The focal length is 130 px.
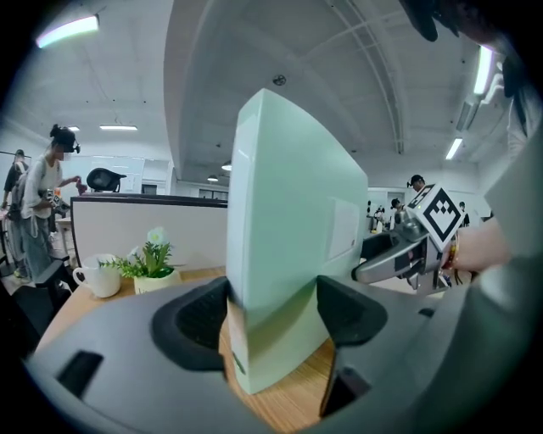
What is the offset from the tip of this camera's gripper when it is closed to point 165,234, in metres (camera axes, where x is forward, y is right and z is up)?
(0.142, -0.265, 0.008)

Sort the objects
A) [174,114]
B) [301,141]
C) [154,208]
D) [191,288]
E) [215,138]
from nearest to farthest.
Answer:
[191,288] → [301,141] → [154,208] → [174,114] → [215,138]

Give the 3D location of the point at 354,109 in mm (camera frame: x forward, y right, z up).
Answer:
(2231, 1967, 2548)

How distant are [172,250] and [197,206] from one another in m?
0.172

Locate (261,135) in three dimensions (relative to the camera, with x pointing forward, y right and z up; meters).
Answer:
(0.059, -0.005, 0.041)

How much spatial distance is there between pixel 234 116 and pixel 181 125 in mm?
1612

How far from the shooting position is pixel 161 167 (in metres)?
3.425

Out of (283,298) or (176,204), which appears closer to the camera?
(283,298)

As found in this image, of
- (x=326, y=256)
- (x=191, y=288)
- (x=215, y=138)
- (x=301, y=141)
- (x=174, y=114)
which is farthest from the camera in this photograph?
(x=215, y=138)

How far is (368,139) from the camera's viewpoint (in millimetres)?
3199

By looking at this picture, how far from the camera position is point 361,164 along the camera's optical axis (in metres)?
4.255

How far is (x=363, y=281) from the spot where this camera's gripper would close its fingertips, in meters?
0.116

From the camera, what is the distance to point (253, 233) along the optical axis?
0.061m

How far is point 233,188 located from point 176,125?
2.439 m

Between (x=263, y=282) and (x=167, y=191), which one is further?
(x=167, y=191)

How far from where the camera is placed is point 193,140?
344.9 centimetres

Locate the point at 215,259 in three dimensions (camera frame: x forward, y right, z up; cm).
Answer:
(44.9, -21.9, -17.0)

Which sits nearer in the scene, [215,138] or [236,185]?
[236,185]

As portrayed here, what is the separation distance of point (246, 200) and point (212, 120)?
409.5cm

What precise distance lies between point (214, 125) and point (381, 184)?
240.15 inches

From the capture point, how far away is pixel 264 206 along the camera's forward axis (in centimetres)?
6.3

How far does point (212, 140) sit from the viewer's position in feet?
11.906

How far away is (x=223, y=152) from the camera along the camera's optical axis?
14.008 feet

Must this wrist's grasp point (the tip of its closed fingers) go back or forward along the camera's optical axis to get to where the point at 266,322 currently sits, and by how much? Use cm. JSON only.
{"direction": "back", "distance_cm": 3.9}

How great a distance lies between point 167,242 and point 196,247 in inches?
6.21

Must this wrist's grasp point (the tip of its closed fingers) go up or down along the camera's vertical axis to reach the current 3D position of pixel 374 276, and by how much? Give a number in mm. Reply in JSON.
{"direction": "down", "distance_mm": 26}

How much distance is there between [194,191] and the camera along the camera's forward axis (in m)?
5.151
